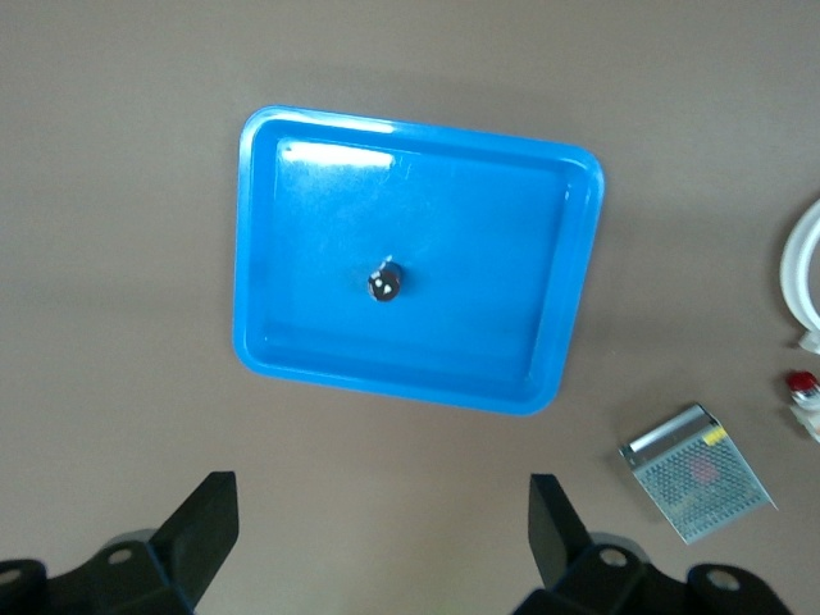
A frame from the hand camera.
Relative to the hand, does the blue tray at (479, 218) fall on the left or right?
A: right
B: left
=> A
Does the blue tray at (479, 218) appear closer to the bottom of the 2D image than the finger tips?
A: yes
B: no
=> B
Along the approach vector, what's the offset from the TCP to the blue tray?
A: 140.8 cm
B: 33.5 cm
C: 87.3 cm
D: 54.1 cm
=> B
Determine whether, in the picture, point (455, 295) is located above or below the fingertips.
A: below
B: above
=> B
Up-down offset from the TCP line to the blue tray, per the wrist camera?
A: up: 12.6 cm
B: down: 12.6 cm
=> A
